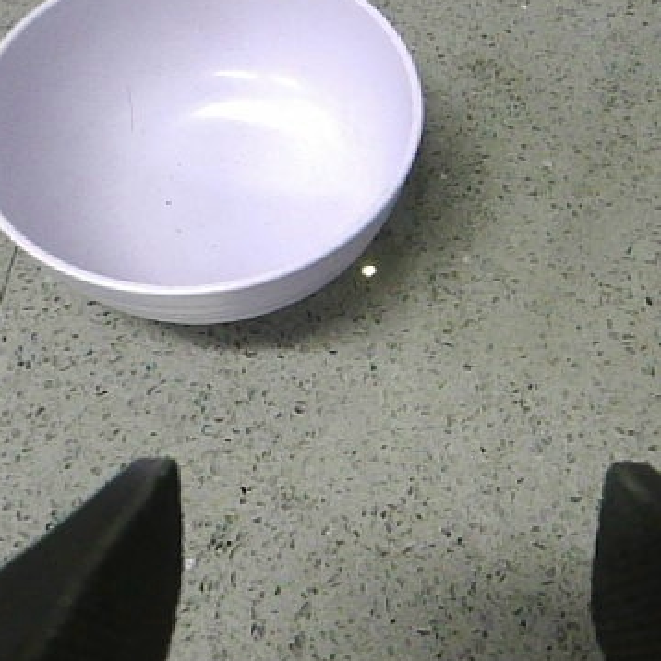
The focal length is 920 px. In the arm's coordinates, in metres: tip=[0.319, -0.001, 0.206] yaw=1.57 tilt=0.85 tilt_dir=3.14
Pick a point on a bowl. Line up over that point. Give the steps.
Bowl: pixel (194, 130)
Spot straight below the gripper: (381, 659)
Error right in the image ≈ -0.069 m
Error up in the image ≈ 0.175 m
Image right, in the arm's axes = (cos(yaw), sin(yaw)) = (cos(1.57), sin(1.57)) = (0.001, 1.000)
Image up, in the arm's axes = (-sin(yaw), cos(yaw)) = (-1.000, 0.001)
Move = error right × image right + error up × image up = -0.069 × (0.001, 1.000) + 0.175 × (-1.000, 0.001) = (-0.175, -0.069) m
New position = tip + move = (0.319, -0.001) + (-0.175, -0.069) = (0.144, -0.070) m
Length of the move = √((-0.175)² + (-0.069)²) = 0.188 m
Already lined up (within 0.02 m)? 0.188 ≥ 0.02, so no
